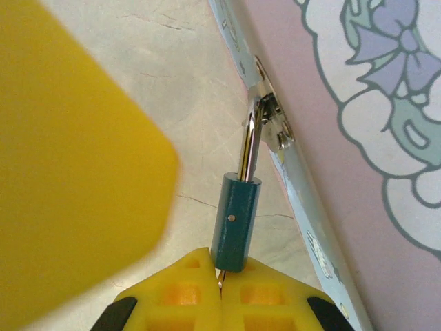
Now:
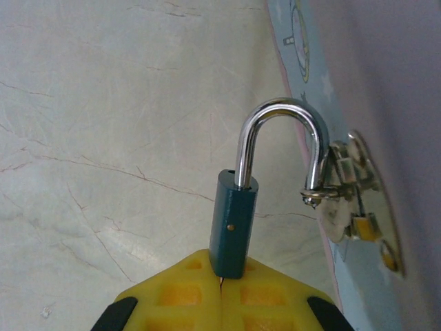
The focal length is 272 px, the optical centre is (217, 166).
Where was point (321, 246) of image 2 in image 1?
[303, 244]
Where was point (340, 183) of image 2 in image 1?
moved
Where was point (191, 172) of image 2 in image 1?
[183, 176]
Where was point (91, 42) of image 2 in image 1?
[83, 45]
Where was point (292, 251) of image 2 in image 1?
[277, 249]
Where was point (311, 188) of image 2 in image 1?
moved
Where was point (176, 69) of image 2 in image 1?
[170, 78]
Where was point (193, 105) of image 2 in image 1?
[186, 112]
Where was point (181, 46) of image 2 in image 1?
[176, 56]
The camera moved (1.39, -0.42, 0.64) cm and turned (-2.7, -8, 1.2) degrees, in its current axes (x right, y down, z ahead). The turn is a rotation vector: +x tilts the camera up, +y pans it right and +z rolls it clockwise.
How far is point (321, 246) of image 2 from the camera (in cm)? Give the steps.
Same point in image 1: (303, 244)
Lens distortion: small
Without the rotation = (303, 244) rotated by (2.7, 8, -1.2) degrees = (347, 232)
Disparity in x = 347 - 321 = 26 px
Pixels from centre = 347 - 217 = 130 px
Depth = (focal length * move right - pixels from centre * move ahead) / disparity = (272 * 1.39 - 130 * 0.64) / 26 = (378.08 - 83.2) / 26 = 294.88 / 26 = 11.3 cm
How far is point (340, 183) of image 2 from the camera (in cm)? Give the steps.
Same point in image 1: it moved, so can't triangulate
Depth by eye ~ 7.3 cm
